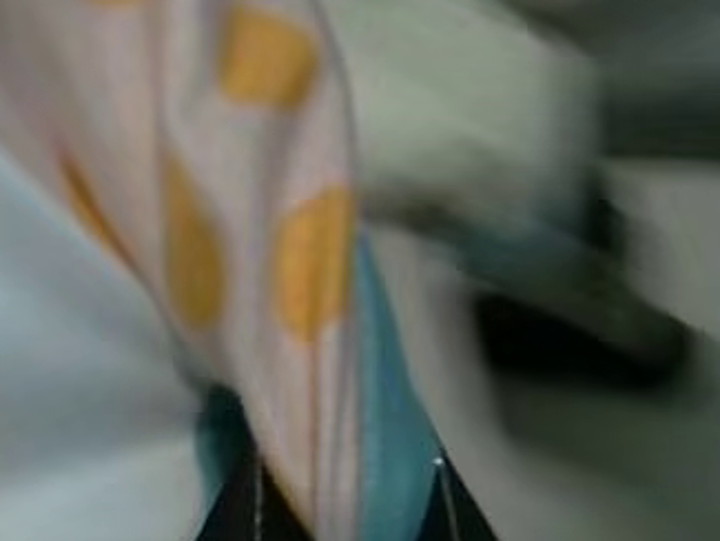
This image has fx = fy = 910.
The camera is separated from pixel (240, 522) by 7.6 centimeters.
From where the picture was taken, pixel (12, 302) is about 9.1 centimeters away.
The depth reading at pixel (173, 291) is 8.8 centimeters.
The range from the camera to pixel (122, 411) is 9.1 centimeters.
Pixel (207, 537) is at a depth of 7.7 centimeters.
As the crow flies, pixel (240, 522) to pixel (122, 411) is 2.2 centimeters.
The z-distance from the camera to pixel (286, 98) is 8.7 centimeters.
